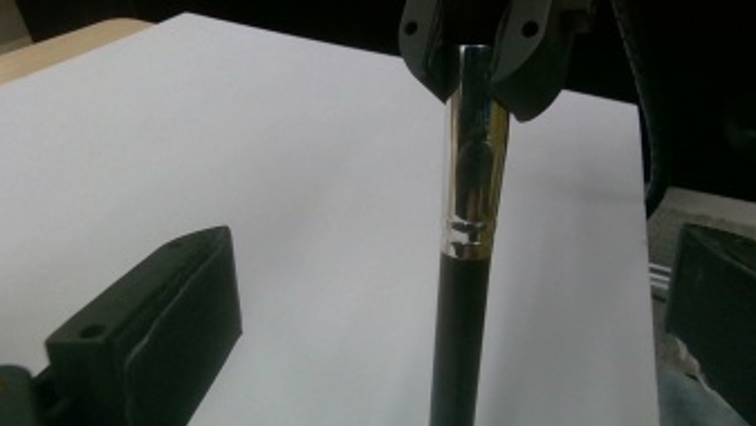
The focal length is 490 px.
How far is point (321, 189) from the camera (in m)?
0.315
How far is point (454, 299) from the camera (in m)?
0.109
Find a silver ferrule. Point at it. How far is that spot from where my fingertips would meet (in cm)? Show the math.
Where the fingertips would meet: at (444, 247), depth ≈ 11.4 cm
Silver ferrule: at (476, 151), depth ≈ 9.6 cm
Forward = object depth - fingertip depth = 9.6 - 11.4 = -1.8 cm
Right of the fingertips ≈ 0.5 cm
Down from the fingertips ≈ -2.0 cm
Distance = sqrt(forward^2 + right^2 + down^2) = sqrt((-1.8)^2 + 0.5^2 + (-2.0)^2) = 2.7 cm
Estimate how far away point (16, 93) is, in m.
0.376
